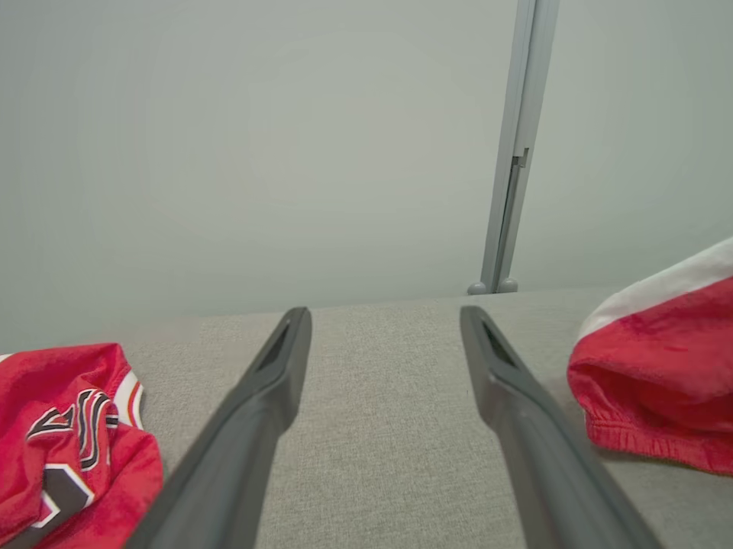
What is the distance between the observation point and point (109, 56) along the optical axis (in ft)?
1.789

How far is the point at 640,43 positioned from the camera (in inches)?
23.70

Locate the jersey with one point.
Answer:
(20, 427)

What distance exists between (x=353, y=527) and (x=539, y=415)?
177 mm

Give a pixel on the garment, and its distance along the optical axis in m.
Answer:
[730,344], 0.188 m

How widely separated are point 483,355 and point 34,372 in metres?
0.304

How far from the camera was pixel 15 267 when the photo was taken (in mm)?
655

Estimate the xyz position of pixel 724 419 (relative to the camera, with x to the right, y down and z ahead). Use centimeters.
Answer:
(22.6, 9.2, 21.0)

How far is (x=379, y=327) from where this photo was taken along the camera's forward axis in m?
0.391

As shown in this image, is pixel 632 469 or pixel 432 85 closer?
pixel 632 469

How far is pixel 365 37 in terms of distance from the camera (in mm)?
567

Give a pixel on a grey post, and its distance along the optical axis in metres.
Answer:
(516, 152), 0.669 metres

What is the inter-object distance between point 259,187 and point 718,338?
0.614 meters

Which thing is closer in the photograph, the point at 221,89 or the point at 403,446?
the point at 403,446

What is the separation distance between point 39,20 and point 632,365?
2.550ft

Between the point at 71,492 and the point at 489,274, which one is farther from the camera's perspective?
the point at 489,274

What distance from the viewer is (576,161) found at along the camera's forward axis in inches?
26.86

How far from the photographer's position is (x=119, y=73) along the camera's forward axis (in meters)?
0.556

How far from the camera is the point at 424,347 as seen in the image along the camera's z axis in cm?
34.9

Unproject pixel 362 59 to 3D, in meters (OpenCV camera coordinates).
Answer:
(-0.005, -0.325, 0.578)
